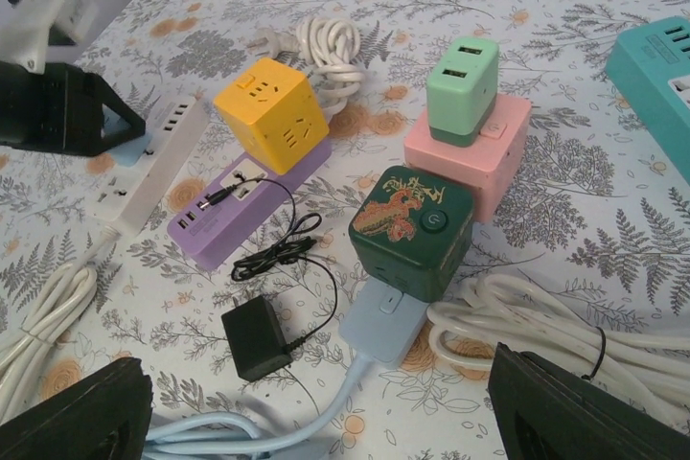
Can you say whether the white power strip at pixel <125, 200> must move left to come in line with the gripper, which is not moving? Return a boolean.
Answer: false
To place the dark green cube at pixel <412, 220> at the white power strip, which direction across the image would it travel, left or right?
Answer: left
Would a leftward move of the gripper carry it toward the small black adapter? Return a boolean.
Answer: true
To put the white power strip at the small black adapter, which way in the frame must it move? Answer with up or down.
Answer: down
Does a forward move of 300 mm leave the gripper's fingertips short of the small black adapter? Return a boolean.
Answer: false
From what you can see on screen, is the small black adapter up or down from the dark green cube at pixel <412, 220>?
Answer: down
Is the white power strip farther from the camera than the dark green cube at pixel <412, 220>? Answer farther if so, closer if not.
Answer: farther
